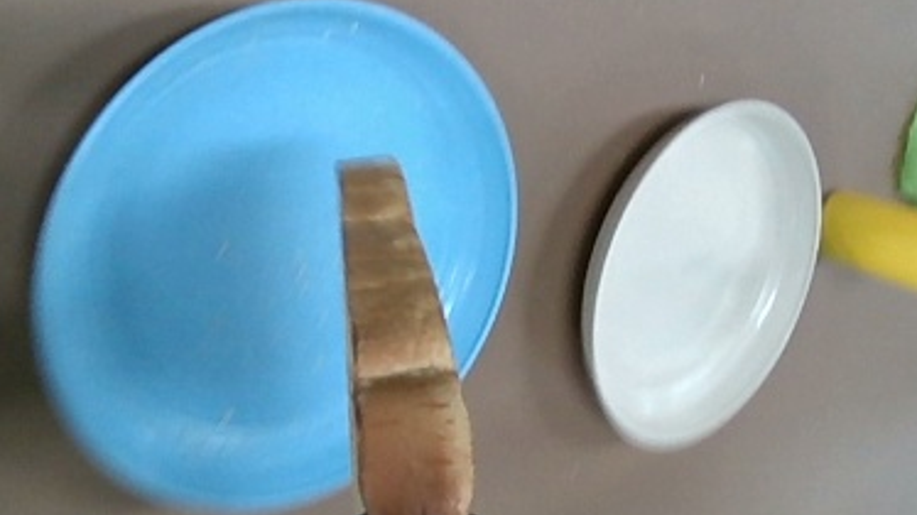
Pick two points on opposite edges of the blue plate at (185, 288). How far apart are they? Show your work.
Real span ≈ 20.4 cm
Edges: (75, 437), (466, 62)
Span in pixels = sqrt((466 - 75)^2 + (437 - 62)^2) = 542 px
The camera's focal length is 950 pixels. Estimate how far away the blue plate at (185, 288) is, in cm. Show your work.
Distance from the camera = focal length * real span / span in pixels = 950 * 20.4 / 542 = 35.8 cm
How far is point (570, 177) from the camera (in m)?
0.48
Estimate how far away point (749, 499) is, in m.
0.69
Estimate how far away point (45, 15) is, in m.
0.30
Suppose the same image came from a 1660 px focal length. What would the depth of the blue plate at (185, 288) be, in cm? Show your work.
Distance from the camera = focal length * real span / span in pixels = 1660 * 20.4 / 542 = 62.5 cm
